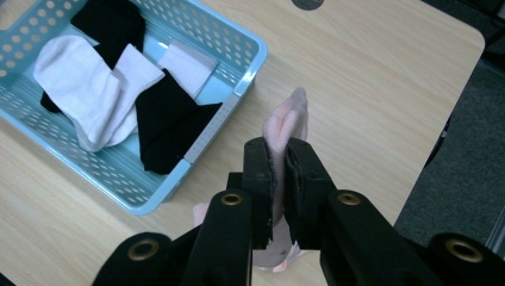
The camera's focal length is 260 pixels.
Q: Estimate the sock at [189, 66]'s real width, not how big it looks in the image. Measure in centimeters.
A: Just about 6.8 cm.
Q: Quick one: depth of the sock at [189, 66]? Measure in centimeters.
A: Looks like 34.2 cm.
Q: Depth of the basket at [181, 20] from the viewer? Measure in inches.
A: 12.7 in, roughly.
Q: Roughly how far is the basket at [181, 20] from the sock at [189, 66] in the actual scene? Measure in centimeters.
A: About 5.5 cm, straight-line.
